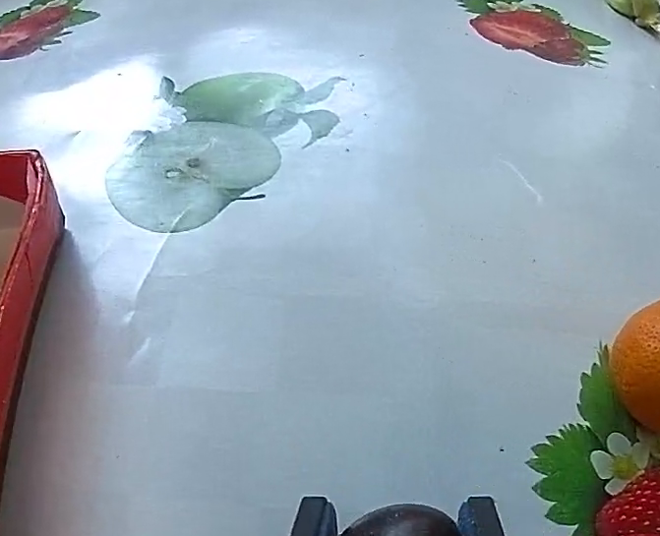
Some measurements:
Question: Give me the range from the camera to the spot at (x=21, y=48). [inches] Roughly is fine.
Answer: 11 in

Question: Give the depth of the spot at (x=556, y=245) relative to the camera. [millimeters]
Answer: 179 mm

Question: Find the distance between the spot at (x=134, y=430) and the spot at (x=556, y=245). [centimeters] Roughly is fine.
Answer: 13 cm

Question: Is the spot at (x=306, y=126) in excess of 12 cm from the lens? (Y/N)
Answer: Y

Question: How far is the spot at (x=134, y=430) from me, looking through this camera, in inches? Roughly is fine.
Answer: 5 in

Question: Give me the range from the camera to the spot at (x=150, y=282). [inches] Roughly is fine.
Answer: 7 in

